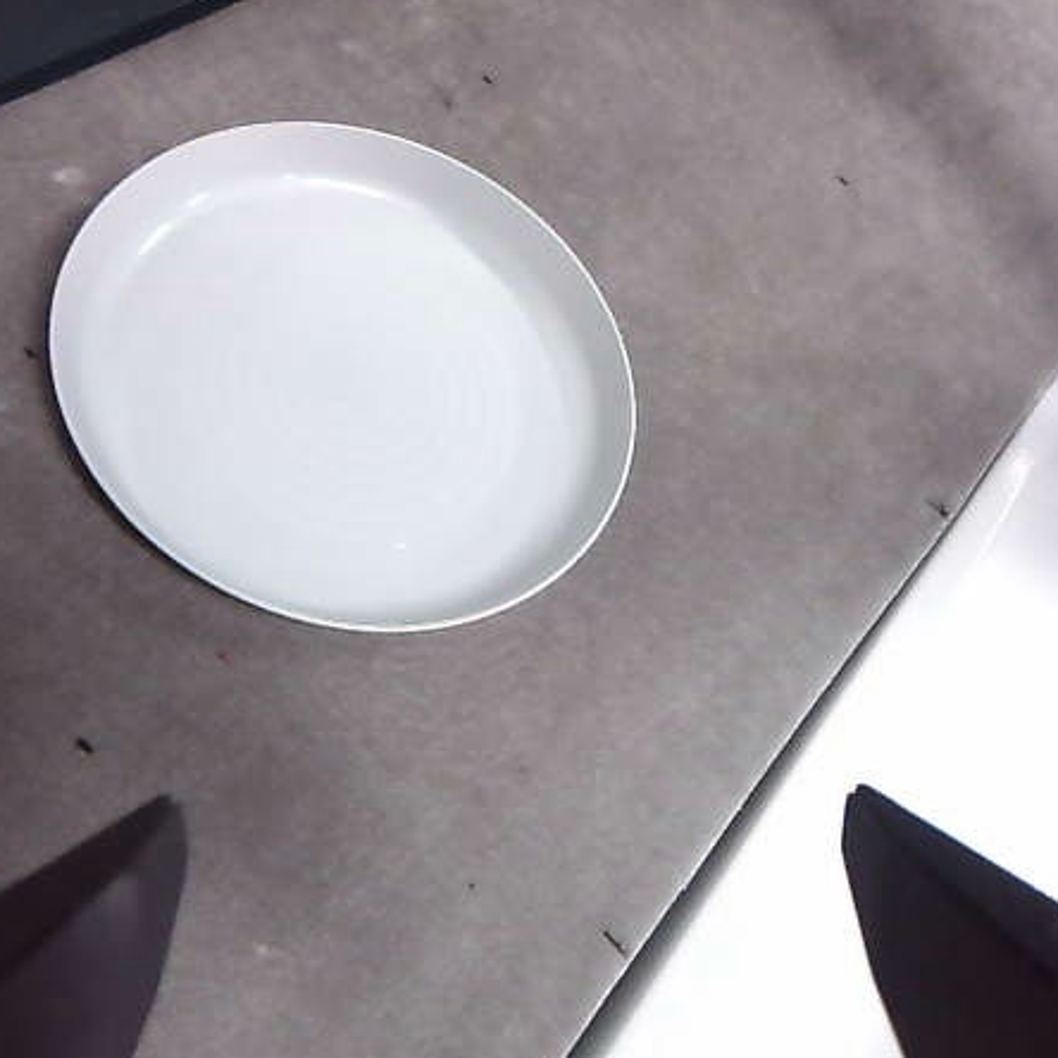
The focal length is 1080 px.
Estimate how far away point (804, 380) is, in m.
0.43
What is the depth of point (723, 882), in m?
0.34
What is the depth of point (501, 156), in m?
0.42
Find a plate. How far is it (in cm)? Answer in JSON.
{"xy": [344, 368], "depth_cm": 35.9}
